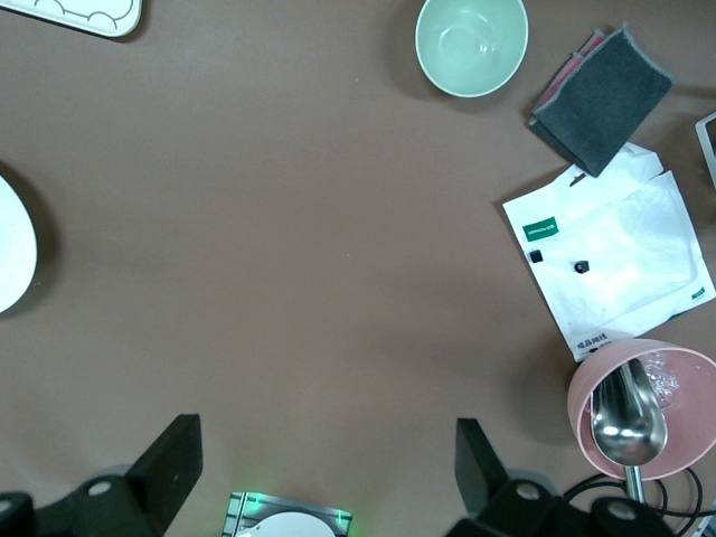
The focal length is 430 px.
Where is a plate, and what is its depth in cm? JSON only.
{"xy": [18, 243], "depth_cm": 53.5}
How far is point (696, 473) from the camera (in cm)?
68.3
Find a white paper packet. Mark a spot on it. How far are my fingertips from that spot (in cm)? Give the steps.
Where the fingertips would meet: at (332, 428), depth ≈ 16.4 cm
White paper packet: at (620, 220), depth ≈ 56.4 cm
Forward = object depth − fingertip depth = 56.4 − 16.4 = 40.0 cm
Right of the fingertips ≈ 35.1 cm
Down from the fingertips ≈ -12.5 cm
Distance = √(forward² + right² + down²) = √(40.0² + 35.1² + (-12.5)²) = 54.7 cm
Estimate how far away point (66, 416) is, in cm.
62.6
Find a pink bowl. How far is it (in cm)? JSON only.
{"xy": [689, 416], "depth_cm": 58.9}
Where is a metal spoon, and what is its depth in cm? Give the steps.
Pixel: (630, 431)
Opposite edges: (598, 447), (664, 419)
Size in pixels = √((664 − 598)² + (447 − 419)²) = 72 px
True size ≈ 9.2 cm
Depth = focal length × true size ÷ size in pixels = 430 × 9.2 ÷ 72 = 54.9 cm
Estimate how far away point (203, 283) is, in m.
0.576
